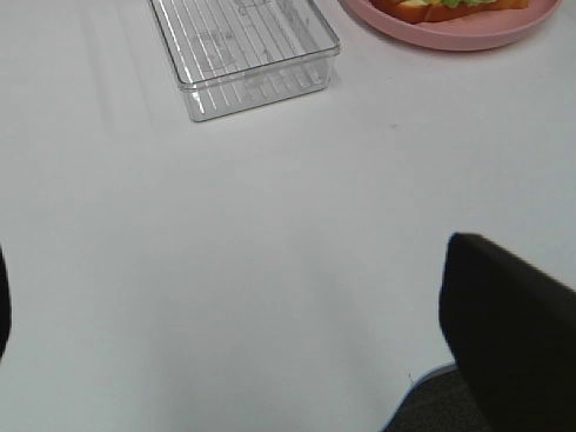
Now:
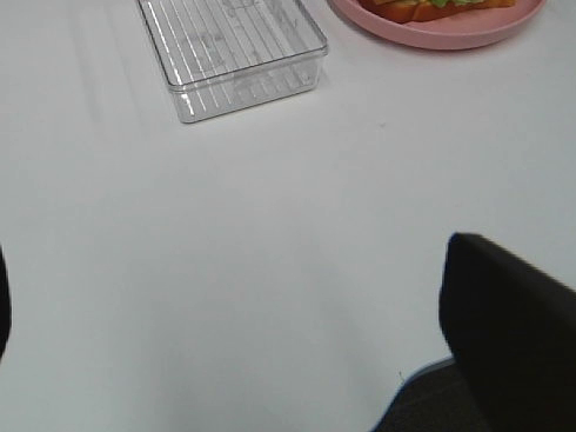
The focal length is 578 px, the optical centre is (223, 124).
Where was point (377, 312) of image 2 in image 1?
[387, 313]
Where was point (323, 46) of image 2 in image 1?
[335, 46]
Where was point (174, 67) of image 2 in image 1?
[185, 65]
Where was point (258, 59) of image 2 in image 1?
[269, 58]
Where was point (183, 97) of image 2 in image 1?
[194, 95]
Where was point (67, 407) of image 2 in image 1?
[76, 403]
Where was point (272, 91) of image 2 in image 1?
[282, 90]
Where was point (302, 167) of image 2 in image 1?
[312, 167]
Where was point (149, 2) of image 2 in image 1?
[161, 0]
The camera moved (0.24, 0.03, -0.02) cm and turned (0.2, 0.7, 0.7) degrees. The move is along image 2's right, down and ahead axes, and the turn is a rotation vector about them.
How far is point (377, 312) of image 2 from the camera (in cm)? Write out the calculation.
Same point in image 1: (387, 313)
Lens distortion: small
Corrected for the turn = (387, 313) rotated by (-0.2, -0.7, -0.7) degrees = (382, 313)
Shift in x = 382 - 377 = 5 px, too small to triangulate
Estimated depth: about 36.4 cm
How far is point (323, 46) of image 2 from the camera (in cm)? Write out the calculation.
Same point in image 1: (335, 46)
Lens distortion: small
Corrected for the turn = (335, 46) rotated by (-0.2, -0.7, -0.7) degrees = (327, 47)
Shift in x = 327 - 323 = 4 px, too small to triangulate
Estimated depth: about 45.5 cm
